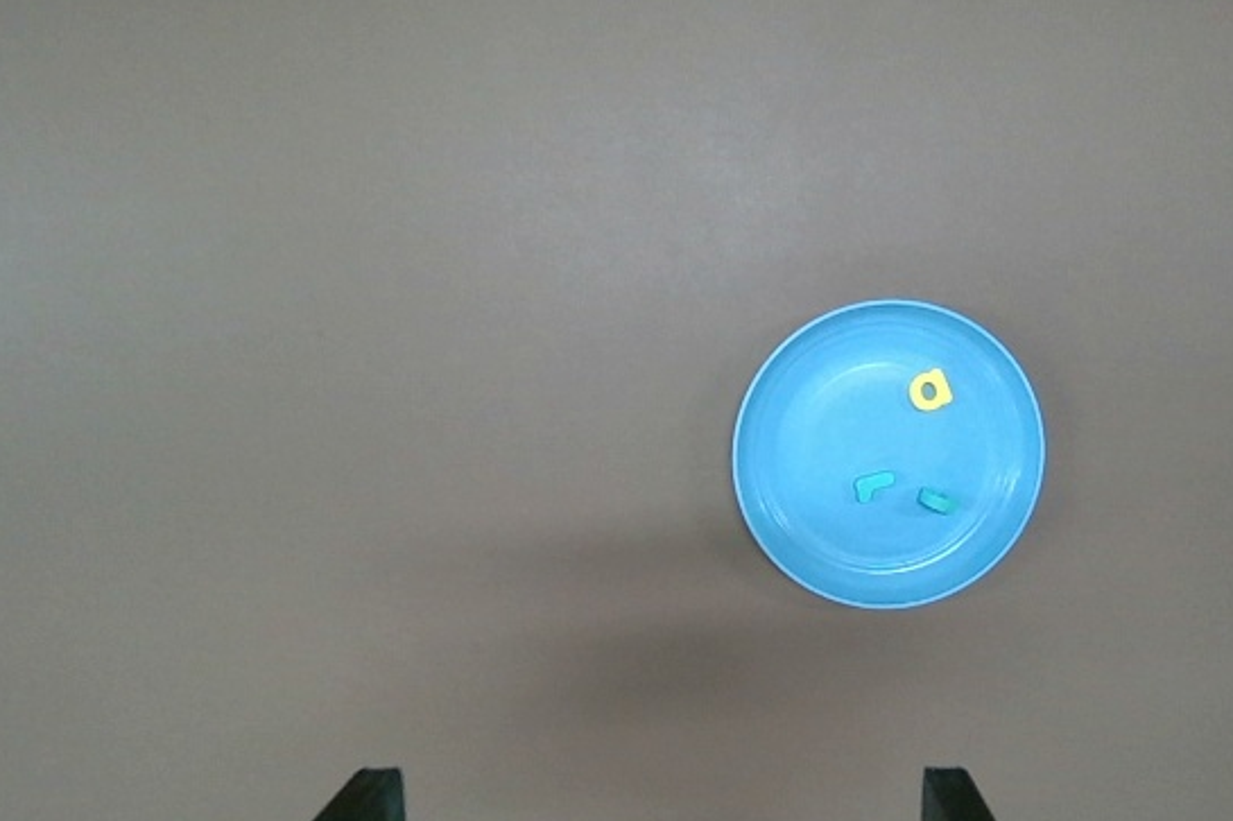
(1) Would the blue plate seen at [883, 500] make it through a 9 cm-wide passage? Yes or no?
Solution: no
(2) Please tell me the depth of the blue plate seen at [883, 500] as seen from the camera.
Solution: about 0.573 m
